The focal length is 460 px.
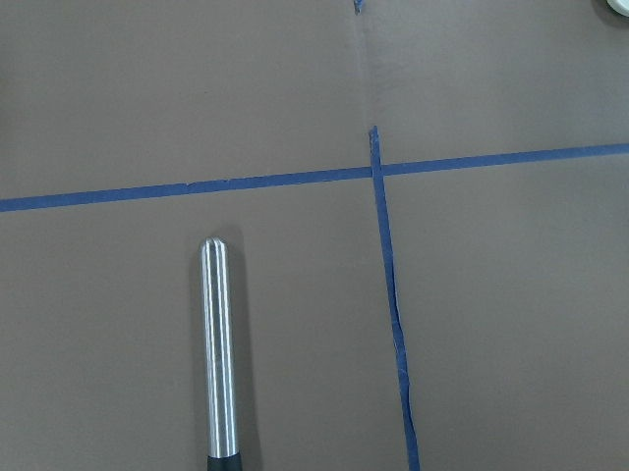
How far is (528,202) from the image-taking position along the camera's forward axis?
43.3cm

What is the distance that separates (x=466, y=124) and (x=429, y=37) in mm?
88

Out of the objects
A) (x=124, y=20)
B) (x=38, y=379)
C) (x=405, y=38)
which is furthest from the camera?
(x=405, y=38)

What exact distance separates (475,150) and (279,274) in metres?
0.216

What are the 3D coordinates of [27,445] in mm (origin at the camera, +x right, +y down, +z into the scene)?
(-226, 163, 356)

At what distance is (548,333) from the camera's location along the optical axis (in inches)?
16.81

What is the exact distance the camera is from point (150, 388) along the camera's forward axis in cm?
37.3

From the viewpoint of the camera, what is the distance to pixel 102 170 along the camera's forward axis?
378mm

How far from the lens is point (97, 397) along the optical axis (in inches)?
14.42

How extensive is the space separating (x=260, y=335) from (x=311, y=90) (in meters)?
0.220

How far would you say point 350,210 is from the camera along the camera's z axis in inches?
16.04

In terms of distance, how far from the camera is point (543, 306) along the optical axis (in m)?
0.428

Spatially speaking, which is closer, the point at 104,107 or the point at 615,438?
the point at 104,107

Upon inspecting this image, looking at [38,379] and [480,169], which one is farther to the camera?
[480,169]

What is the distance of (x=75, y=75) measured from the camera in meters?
0.380

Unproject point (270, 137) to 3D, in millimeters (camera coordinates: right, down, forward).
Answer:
(-39, -88, 401)

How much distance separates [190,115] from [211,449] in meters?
0.276

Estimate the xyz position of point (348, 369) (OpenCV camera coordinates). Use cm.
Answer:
(2.9, 11.4, 39.7)

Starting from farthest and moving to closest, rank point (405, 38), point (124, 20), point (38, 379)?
point (405, 38), point (124, 20), point (38, 379)

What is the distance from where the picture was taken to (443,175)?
42.3 cm

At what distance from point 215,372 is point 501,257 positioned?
275 millimetres

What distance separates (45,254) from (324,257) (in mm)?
228

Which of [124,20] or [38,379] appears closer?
[38,379]
